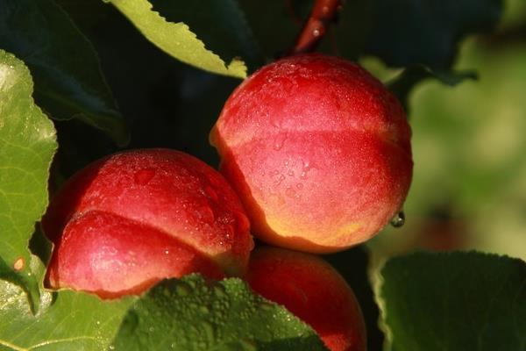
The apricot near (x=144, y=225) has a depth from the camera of 31.5 centimetres.
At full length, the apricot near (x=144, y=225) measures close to 4.5 centimetres.
